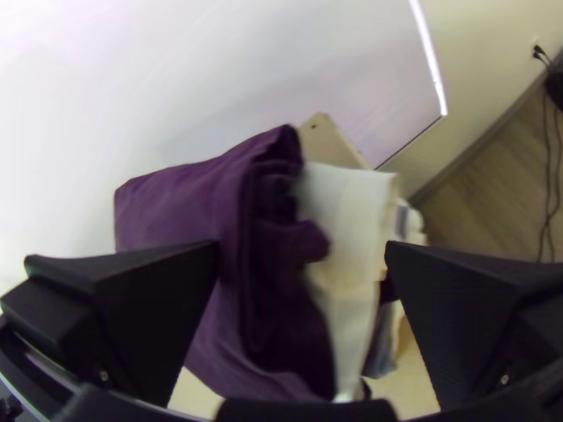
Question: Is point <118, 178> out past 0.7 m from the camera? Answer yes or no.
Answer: No

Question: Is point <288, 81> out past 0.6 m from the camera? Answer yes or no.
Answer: No

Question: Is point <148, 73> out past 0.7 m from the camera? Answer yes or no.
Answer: No

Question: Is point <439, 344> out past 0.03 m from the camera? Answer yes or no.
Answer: Yes

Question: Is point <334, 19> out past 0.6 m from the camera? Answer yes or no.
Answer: No

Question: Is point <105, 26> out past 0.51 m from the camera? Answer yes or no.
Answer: No

